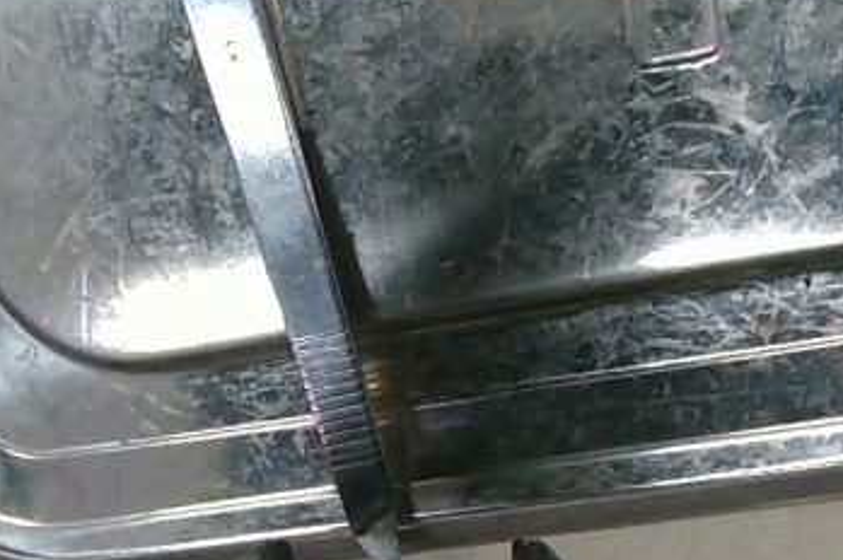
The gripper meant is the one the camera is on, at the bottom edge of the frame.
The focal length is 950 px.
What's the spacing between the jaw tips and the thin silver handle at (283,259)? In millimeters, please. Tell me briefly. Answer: I estimate 49 mm.
